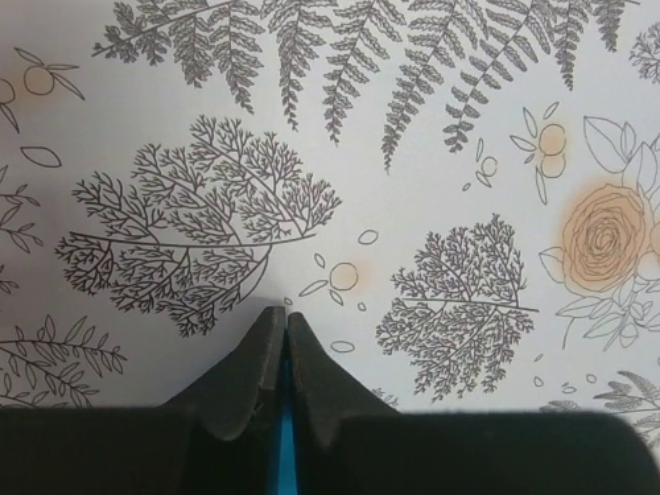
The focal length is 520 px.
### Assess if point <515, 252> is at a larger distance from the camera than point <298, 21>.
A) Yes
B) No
A) Yes

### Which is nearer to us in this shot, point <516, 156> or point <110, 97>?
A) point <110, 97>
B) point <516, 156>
A) point <110, 97>

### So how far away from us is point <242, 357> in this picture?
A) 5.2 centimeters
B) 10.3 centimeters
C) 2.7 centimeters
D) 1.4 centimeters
B) 10.3 centimeters

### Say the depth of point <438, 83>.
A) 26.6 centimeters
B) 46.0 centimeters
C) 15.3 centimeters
C) 15.3 centimeters

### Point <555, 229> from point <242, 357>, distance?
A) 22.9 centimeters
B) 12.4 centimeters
B) 12.4 centimeters

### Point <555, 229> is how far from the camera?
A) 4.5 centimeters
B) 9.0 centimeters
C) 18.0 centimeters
C) 18.0 centimeters

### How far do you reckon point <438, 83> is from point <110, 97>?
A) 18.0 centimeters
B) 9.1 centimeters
B) 9.1 centimeters

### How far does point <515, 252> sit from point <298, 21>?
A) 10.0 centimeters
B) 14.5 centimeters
A) 10.0 centimeters

